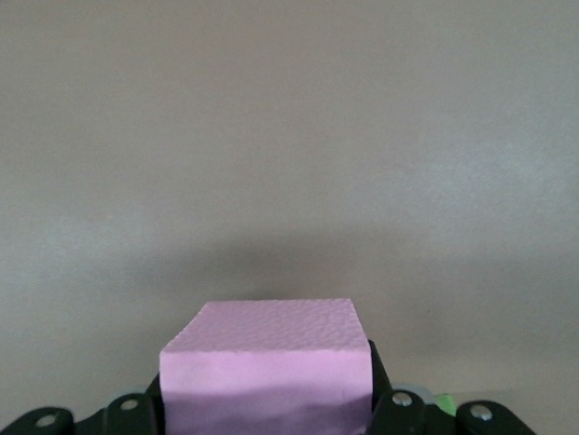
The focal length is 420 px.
Question: Please tell me the depth of the point at 292,104 as seen from the camera. A rough figure will do.
Answer: 0.30m, roughly.

Question: The point at 400,232 closer than 0.69m to the lens? Answer yes or no.
Answer: Yes.

Question: pink block visible? Answer yes or no.
Answer: Yes.

